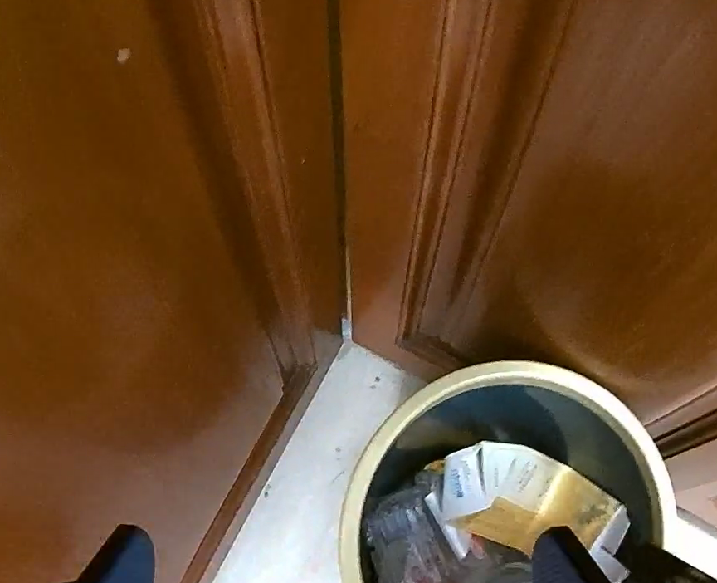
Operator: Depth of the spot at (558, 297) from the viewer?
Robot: 301 mm
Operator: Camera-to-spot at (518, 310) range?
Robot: 338 mm
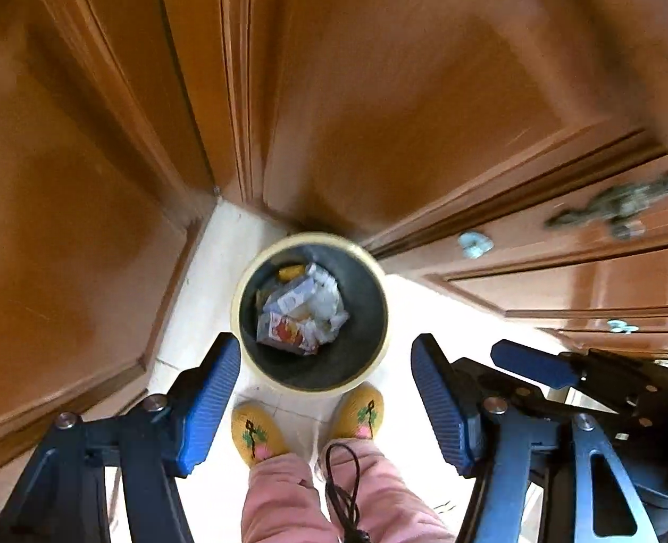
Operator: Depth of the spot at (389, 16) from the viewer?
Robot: 121 mm
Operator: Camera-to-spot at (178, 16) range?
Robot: 150 mm
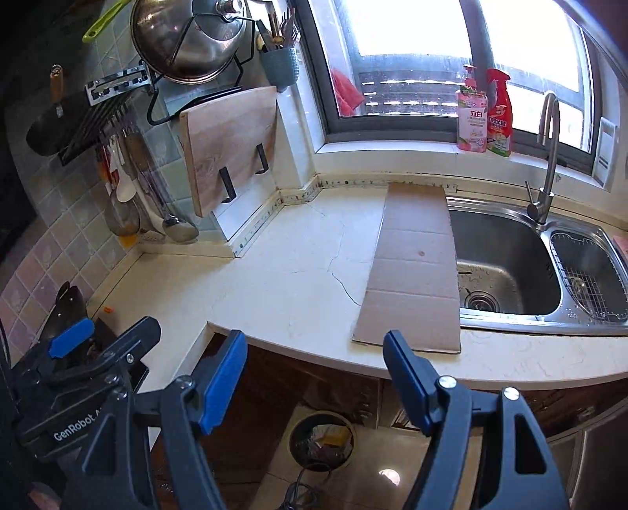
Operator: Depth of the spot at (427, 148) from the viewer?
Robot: 582 mm
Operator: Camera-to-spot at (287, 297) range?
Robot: 441 mm
